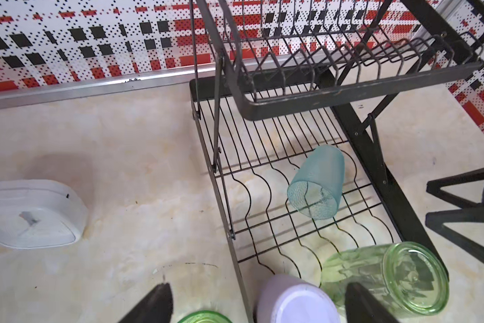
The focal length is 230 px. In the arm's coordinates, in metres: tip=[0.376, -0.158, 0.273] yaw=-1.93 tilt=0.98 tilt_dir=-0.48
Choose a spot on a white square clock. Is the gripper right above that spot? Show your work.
White square clock: at (27, 214)
Going straight down, the gripper lands at: (224, 302)
Error right in the image ≈ -0.231 m
Error up in the image ≈ 0.083 m
Image right, in the arm's axes = (cos(yaw), sin(yaw)) = (cos(-1.93), sin(-1.93)) = (-0.352, -0.936)
Image up, in the arm's axes = (-sin(yaw), cos(yaw)) = (0.936, -0.352)
Move = error right · image right + error up · image up = -0.231 · (-0.352, -0.936) + 0.083 · (0.936, -0.352) = (0.159, 0.187) m
Goal = tip + move = (0.376, -0.158) + (0.159, 0.187) = (0.535, 0.029) m
Distance to move = √(0.159² + 0.187²) = 0.245 m
Lined up (within 0.02 m)? 0.245 ≥ 0.02, so no
